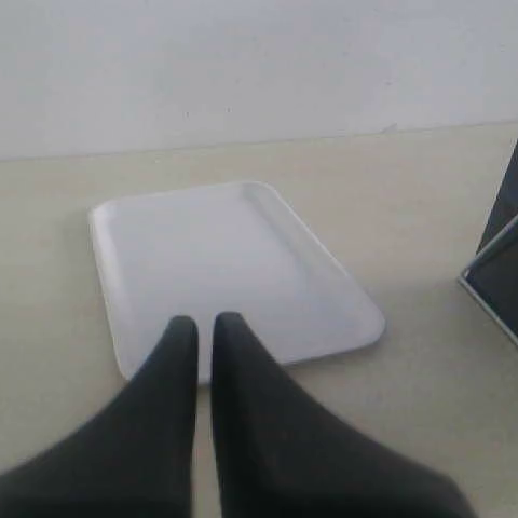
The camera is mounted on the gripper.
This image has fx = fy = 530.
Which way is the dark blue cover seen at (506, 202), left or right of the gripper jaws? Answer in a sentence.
From the hand's current position, the dark blue cover seen at (506, 202) is to the right.
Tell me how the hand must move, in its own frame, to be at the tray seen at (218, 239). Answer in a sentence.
Using the gripper's own axes, the move from the fingertips to the tray seen at (218, 239) is 1.1 cm to the right, 10.8 cm down and 36.9 cm forward.
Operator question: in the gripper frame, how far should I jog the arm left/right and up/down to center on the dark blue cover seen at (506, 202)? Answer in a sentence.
The sideways and vertical offset from the gripper's axis to the dark blue cover seen at (506, 202) is 21.9 cm to the right and 4.4 cm down.
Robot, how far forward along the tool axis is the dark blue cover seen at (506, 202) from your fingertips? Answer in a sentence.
The dark blue cover seen at (506, 202) lies ahead of the gripper tips, along the gripper axis, by 27.6 cm.
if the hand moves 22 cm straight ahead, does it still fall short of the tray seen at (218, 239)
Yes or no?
yes
